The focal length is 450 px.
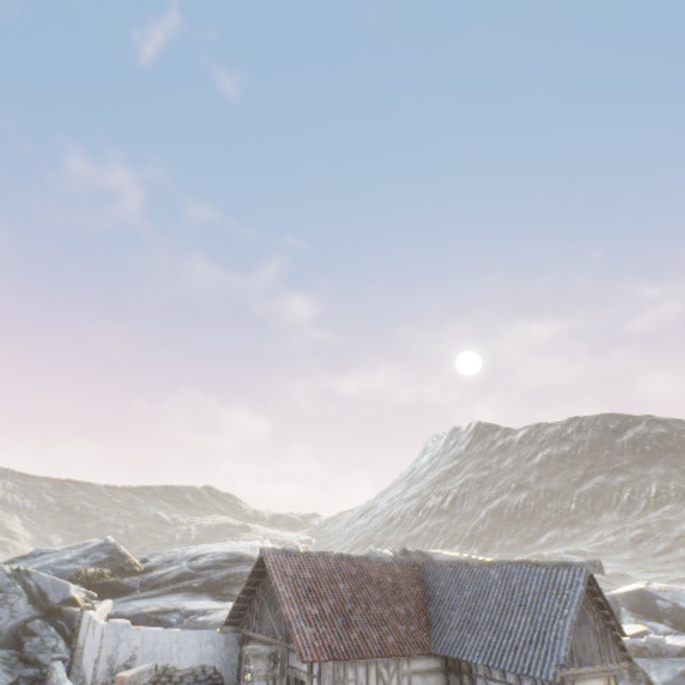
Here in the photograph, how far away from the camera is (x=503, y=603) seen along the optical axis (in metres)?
15.1

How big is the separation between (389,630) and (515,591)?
14.8ft

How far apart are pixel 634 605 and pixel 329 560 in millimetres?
26398

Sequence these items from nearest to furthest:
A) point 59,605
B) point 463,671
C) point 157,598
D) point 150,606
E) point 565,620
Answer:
point 565,620 → point 463,671 → point 59,605 → point 150,606 → point 157,598

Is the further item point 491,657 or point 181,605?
point 181,605

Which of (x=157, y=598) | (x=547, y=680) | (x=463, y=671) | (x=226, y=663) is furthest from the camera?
(x=157, y=598)

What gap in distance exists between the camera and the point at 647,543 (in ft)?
222

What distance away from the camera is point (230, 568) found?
3025 centimetres

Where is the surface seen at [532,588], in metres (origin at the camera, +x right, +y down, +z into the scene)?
(6.25, 8.39, 15.01)

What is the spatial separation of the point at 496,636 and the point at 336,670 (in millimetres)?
5316

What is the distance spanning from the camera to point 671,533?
6764 cm

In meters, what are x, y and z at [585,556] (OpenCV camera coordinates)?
(35.32, 32.20, 67.23)

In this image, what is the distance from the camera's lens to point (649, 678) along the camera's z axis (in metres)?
21.0

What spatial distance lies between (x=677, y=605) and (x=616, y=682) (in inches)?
821

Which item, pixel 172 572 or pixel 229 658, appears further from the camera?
pixel 172 572

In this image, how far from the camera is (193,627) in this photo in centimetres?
1915

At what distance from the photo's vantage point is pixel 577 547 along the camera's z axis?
74253mm

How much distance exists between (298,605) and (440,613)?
5817mm

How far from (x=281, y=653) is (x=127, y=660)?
6.04 m

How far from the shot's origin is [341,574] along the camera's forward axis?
16.5 metres

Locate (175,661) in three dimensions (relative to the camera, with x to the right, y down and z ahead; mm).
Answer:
(-6375, 12212, 15460)

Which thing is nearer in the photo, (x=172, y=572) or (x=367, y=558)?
(x=367, y=558)

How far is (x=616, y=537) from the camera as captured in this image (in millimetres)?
73287
